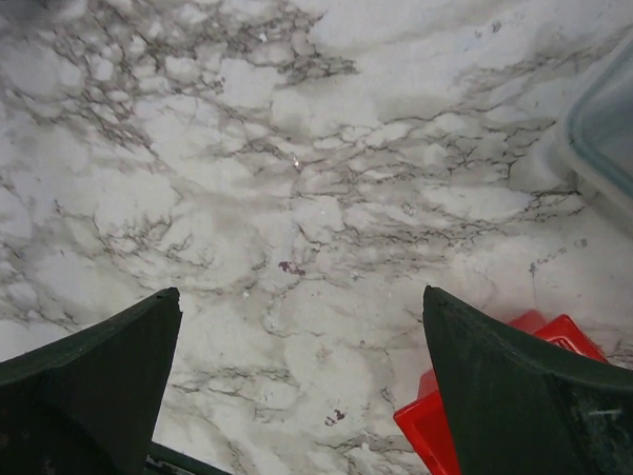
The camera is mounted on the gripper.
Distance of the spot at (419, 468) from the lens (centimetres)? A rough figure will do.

roughly 33 cm

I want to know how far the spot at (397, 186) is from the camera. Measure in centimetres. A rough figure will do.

roughly 33 cm

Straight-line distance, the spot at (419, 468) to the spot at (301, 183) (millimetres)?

roughly 254 mm

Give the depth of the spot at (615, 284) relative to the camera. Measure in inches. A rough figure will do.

roughly 11 in

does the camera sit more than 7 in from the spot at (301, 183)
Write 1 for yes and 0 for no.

1

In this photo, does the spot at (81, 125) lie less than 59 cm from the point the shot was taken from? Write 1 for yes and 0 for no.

1

